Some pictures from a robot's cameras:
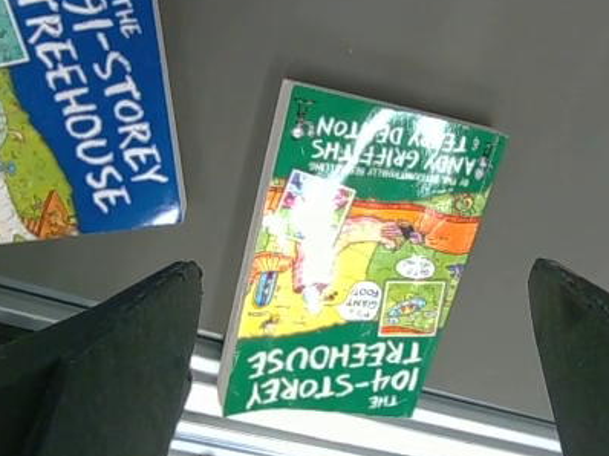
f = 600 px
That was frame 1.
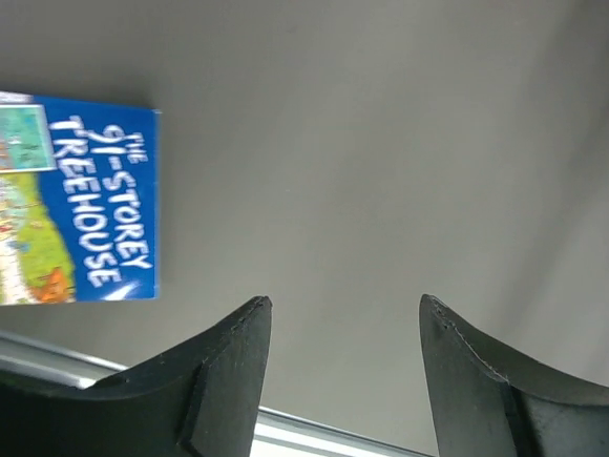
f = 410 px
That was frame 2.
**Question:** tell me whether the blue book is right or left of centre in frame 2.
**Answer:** left

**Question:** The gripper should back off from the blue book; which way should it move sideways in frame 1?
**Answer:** right

